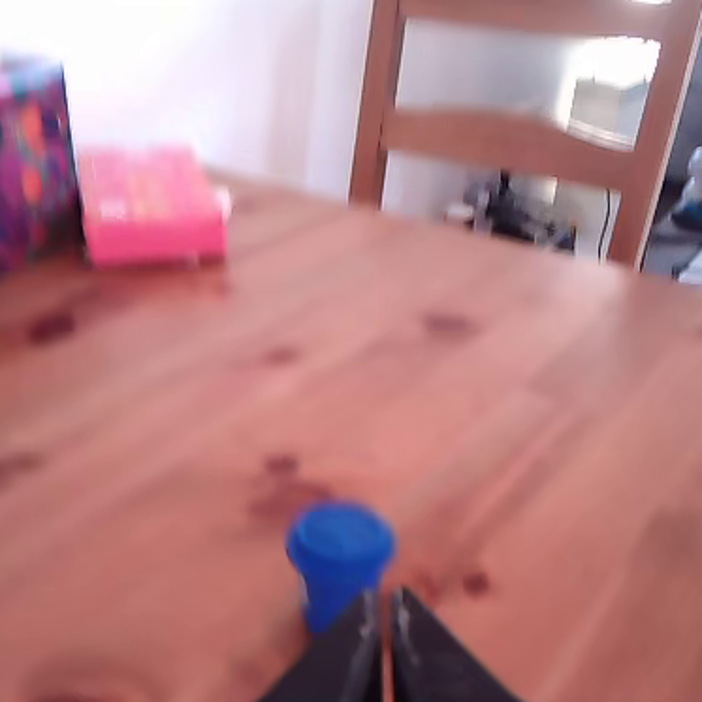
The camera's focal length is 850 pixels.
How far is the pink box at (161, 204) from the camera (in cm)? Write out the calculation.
True span ~ 9.0 cm
Edges: (83, 207), (220, 202)
Span in pixels = sqrt((220 - 83)**2 + (207 - 202)**2) = 137 px
Depth = focal length * true span / span in pixels = 850 * 9.0 / 137 = 55.8 cm
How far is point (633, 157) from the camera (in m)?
0.811
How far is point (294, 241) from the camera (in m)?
0.618
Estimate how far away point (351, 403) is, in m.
0.429
